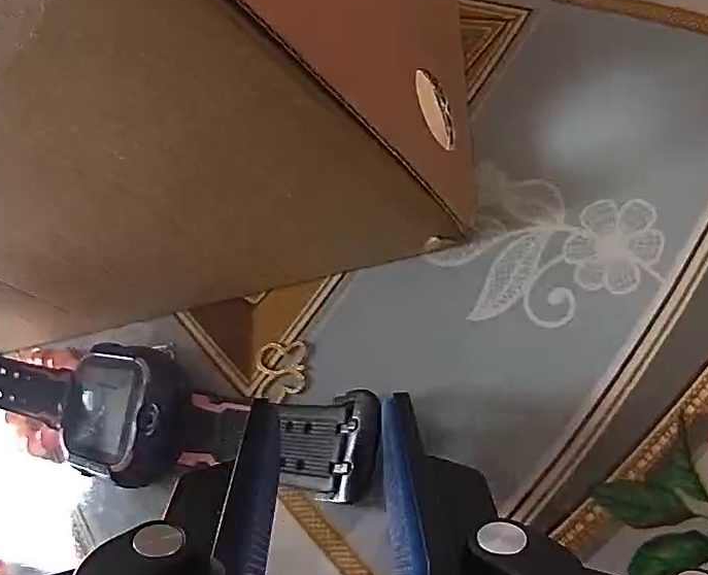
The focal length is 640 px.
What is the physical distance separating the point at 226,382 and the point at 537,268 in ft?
0.324

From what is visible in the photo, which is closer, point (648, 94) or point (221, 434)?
point (648, 94)

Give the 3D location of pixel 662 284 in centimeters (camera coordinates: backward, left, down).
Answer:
(-12.8, -6.8, 0.0)

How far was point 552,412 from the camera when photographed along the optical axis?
0.133 meters

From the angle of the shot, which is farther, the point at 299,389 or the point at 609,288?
the point at 299,389

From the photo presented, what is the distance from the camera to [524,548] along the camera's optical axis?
78mm

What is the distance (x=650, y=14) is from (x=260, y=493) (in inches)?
6.08

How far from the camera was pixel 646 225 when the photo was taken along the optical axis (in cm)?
13.5

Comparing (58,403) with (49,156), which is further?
(58,403)

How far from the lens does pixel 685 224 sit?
12.9 cm

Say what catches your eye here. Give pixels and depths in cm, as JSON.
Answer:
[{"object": "watch", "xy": [119, 425], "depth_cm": 16.3}]

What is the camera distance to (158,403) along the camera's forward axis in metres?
0.164

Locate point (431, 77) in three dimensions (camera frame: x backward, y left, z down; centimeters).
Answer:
(-15.1, -1.9, -5.2)

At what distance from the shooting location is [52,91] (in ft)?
0.335

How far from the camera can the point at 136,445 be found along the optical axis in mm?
159

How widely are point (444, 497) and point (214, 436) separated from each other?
0.092 meters

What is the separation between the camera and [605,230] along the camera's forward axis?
141 millimetres

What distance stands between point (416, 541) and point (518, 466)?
0.188ft
